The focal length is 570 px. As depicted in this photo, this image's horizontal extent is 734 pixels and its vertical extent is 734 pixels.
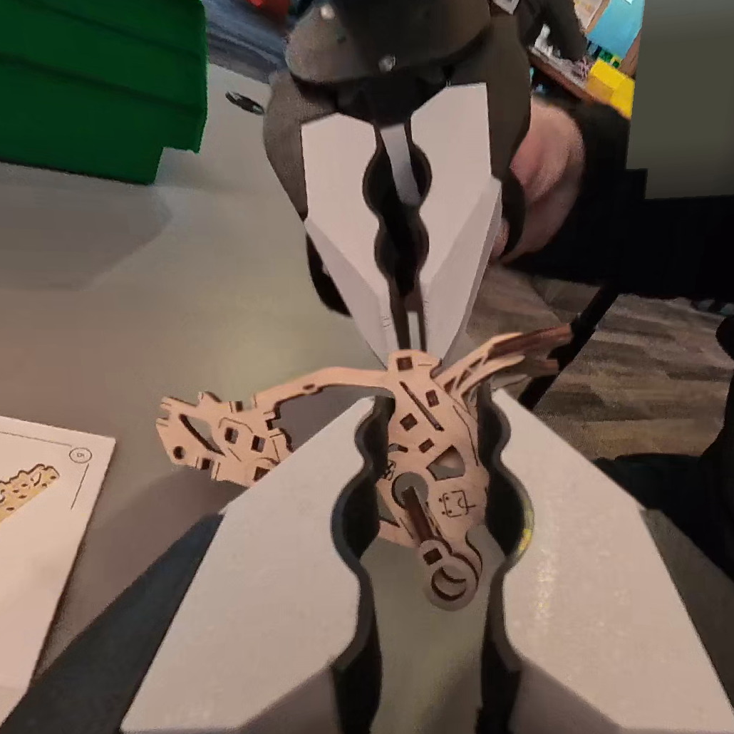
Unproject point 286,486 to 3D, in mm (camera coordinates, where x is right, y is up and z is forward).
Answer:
(-14, -21, 100)

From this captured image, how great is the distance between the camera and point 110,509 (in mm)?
192

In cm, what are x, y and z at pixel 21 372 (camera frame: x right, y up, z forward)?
(-12.2, -0.5, 22.4)

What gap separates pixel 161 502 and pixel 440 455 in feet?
0.356

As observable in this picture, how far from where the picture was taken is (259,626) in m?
0.072

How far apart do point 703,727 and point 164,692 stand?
0.061m

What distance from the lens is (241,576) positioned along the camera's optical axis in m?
0.081

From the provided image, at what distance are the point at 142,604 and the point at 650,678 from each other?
0.066 meters

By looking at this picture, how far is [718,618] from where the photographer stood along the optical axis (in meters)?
0.066

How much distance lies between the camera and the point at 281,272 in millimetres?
359

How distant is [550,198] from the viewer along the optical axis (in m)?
0.288

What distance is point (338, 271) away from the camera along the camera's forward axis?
0.179 m

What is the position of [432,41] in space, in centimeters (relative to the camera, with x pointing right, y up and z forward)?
(2.3, 10.5, 20.8)

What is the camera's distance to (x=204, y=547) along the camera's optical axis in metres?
0.087

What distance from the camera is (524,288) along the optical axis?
258.4 cm
